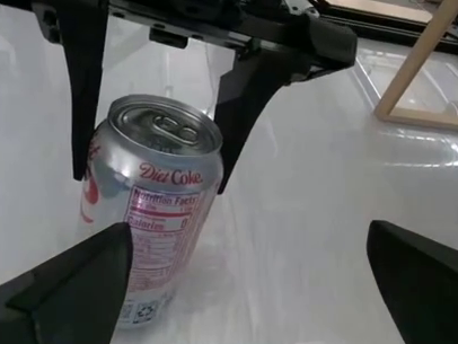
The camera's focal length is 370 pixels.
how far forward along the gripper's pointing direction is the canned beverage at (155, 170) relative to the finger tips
That'd be 5.1 cm.
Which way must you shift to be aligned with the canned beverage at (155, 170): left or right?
Looks like left.
